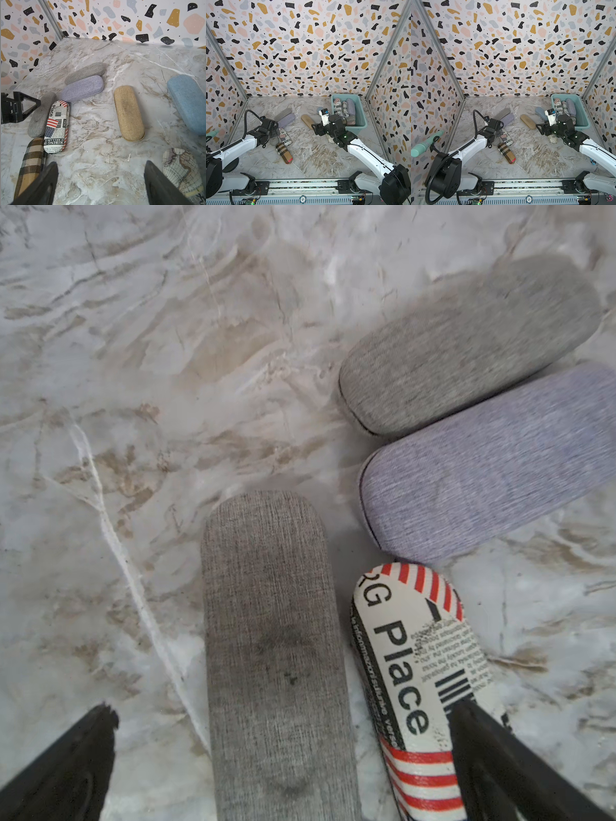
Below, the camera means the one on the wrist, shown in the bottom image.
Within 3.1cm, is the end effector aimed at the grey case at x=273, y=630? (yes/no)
Yes

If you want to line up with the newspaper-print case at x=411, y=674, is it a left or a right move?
Right

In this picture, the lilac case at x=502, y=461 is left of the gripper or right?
Right

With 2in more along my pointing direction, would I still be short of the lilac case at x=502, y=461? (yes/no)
Yes

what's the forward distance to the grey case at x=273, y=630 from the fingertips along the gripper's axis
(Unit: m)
0.051m

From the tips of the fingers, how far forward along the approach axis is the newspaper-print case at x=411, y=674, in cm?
4.0cm

